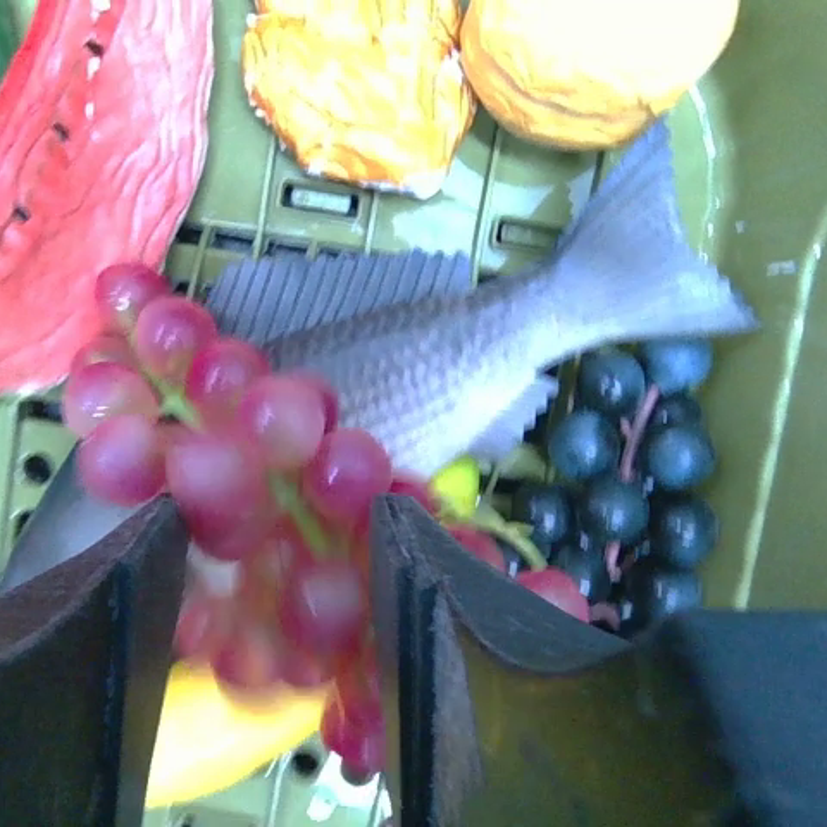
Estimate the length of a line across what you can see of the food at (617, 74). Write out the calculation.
Real size ≈ 5.4 cm
Opposite edges: (466, 74), (702, 74)
Size in pixels = 702 - 466 = 236 px
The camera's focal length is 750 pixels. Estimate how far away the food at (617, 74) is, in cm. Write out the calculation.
Depth = focal length × real size / size in pixels = 750 × 5.4 / 236 = 17.2 cm
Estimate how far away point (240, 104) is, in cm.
21.5
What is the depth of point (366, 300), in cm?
19.1
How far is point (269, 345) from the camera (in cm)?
19.0
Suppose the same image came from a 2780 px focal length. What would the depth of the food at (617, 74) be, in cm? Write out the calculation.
Depth = focal length × real size / size in pixels = 2780 × 5.4 / 236 = 63.6 cm
